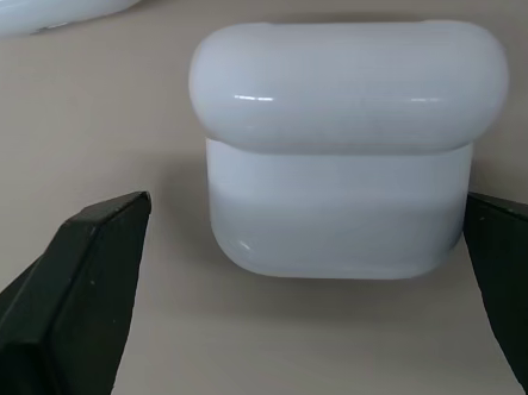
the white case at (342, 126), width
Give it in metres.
Approximately 0.048 m.
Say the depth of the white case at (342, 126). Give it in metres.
Estimated at 0.075 m.
